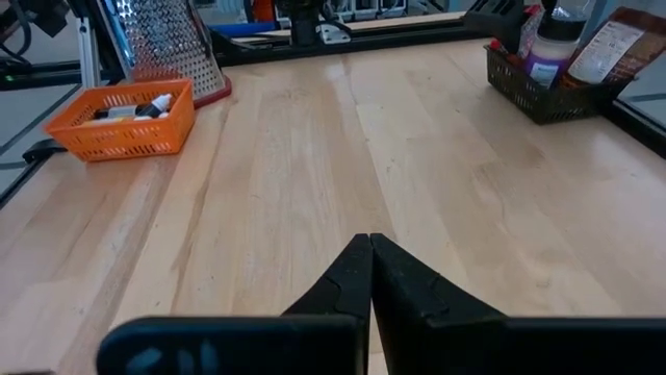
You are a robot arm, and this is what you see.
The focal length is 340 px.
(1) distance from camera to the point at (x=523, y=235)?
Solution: 0.290 m
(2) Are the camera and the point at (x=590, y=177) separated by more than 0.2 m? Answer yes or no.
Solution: yes
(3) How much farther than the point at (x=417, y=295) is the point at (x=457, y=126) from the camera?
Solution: 0.361 m
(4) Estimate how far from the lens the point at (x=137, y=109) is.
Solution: 0.449 m
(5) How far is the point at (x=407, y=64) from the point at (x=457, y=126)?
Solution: 0.213 m
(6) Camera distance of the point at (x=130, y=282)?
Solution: 0.286 m
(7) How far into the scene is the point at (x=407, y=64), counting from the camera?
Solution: 0.586 m
